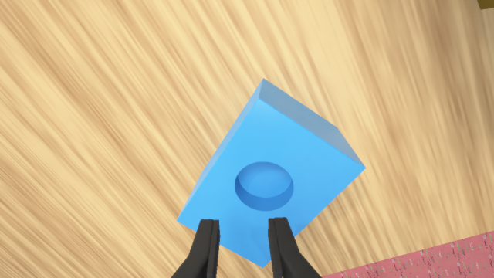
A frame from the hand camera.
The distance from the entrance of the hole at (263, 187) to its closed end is 14 mm.
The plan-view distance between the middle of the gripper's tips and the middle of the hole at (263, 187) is 9 mm.
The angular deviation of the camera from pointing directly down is 24 degrees.
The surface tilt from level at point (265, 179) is 0 degrees.
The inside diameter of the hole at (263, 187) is 38 mm.
